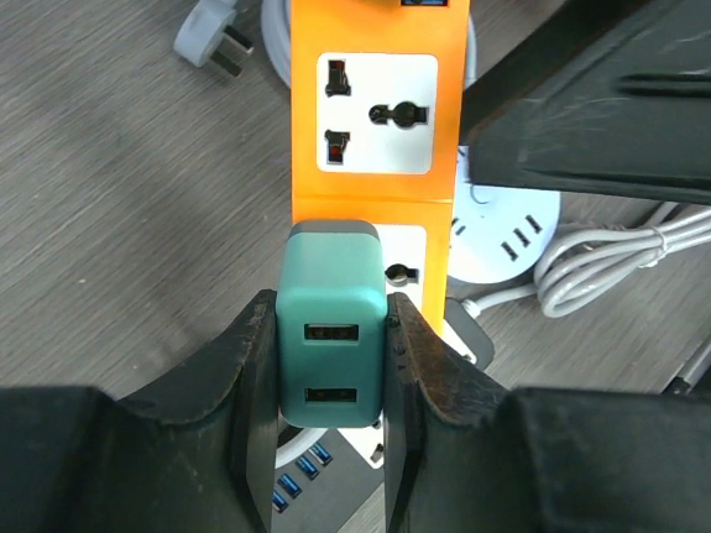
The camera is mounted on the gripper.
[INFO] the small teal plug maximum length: 5.5 centimeters
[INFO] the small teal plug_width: 2.4 centimeters
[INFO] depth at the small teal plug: 12.3 centimeters
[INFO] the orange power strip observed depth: 15.0 centimeters
